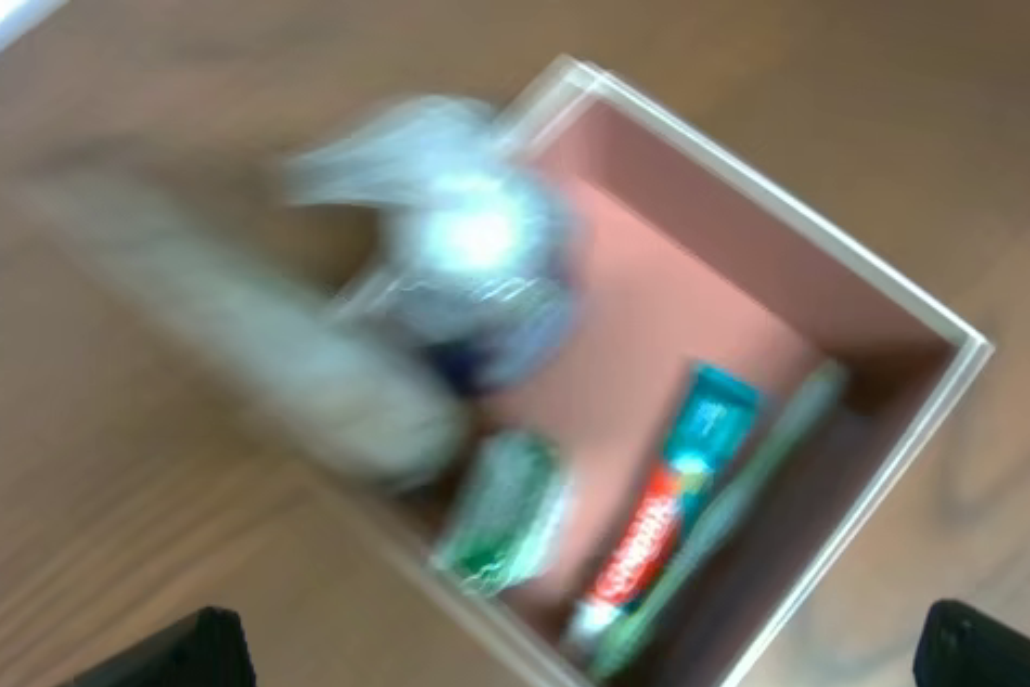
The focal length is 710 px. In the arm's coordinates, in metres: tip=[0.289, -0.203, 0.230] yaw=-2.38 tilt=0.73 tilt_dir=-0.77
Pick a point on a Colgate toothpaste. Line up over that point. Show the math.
Colgate toothpaste: pixel (716, 415)
Where the gripper would land: (585, 605)
Error right in the image ≈ 0.060 m
Error up in the image ≈ 0.084 m
Image right, in the arm's axes = (cos(yaw), sin(yaw)) = (cos(-2.38), sin(-2.38)) = (-0.724, -0.690)
Image up, in the arm's axes = (-sin(yaw), cos(yaw)) = (0.690, -0.724)
Move = error right × image right + error up × image up = 0.060 × (-0.724, -0.690) + 0.084 × (0.690, -0.724) = (0.015, -0.102) m
Target = tip + move = (0.289, -0.203) + (0.015, -0.102) = (0.304, -0.305) m
Distance to move = √(0.015² + (-0.102)²) = 0.103 m
Lined up to begin with (within 0.02 m)? 0.103 ≥ 0.02, so no
